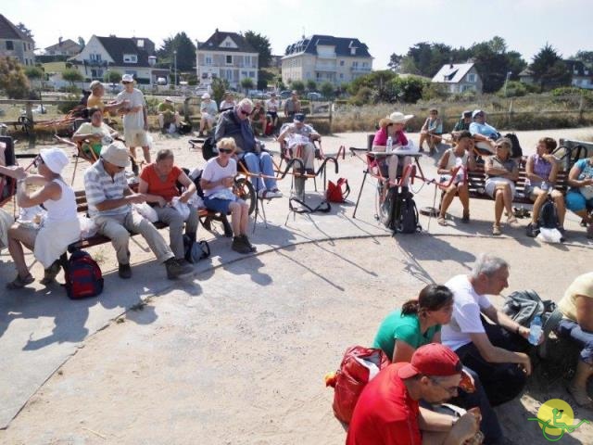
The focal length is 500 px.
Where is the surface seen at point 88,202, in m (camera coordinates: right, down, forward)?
(-2.05, -0.20, 4.89)

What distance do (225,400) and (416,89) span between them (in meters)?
28.7

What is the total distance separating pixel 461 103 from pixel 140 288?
80.9 ft

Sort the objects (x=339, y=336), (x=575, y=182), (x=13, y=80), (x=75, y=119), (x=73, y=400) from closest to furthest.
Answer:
(x=73, y=400) → (x=339, y=336) → (x=575, y=182) → (x=75, y=119) → (x=13, y=80)

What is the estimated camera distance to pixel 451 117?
1984 centimetres

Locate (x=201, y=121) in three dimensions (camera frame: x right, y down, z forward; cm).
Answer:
(-280, -297, 1465)

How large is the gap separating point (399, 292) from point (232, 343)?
1.97 metres

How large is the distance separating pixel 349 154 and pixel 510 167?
6.05m

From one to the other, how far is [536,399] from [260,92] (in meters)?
60.8

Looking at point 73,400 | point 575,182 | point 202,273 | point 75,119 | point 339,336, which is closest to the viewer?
point 73,400

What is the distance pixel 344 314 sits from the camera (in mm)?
4566

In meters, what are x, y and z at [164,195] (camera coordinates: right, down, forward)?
(-1.44, -0.30, 5.42)

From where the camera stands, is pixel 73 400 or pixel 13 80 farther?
pixel 13 80

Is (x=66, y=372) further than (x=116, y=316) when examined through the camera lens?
No

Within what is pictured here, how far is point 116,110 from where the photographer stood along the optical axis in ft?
28.5

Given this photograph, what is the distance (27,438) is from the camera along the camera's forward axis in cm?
287

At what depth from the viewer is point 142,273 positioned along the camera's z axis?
16.9ft

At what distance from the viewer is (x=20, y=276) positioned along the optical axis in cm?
462

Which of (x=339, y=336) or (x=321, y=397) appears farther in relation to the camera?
(x=339, y=336)

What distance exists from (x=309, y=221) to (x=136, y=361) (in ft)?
13.0

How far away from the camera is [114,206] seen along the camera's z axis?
4.88 m

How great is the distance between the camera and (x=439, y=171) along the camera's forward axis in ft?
25.3

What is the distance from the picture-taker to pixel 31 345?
3750mm
